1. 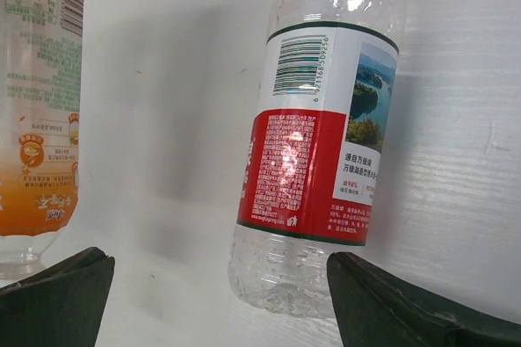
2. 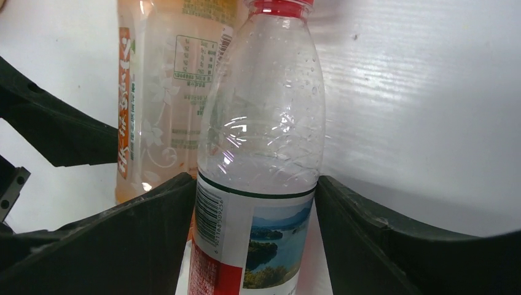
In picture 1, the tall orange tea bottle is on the left.
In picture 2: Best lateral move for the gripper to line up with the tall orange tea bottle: left.
